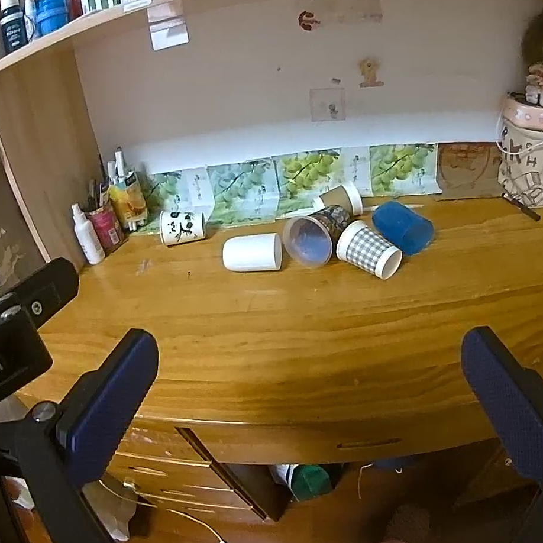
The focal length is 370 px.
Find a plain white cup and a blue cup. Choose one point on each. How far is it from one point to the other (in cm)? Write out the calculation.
Plain white cup: pixel (254, 251), depth ≈ 58.4 cm
Blue cup: pixel (401, 227), depth ≈ 59.2 cm
Offset in the image plane ≈ 24.5 cm
Depth offset = 59.2 - 58.4 = 0.8 cm
Distance = sqrt(offset in the image plane^2 + depth offset^2) = sqrt(24.5^2 + 0.8^2) = 24.5 cm
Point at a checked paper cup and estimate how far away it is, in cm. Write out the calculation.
Pixel: (362, 246)
Edges: (341, 236), (399, 262)
Size in the image = sqrt((399 - 341)^2 + (262 - 236)^2) = 64 px
Real size ≈ 10.0 cm
Depth = focal length * real size / size in the image = 370 * 10.0 / 64 = 57.8 cm
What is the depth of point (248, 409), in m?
0.39
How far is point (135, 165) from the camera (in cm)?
79.4
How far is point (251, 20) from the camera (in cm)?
63.5
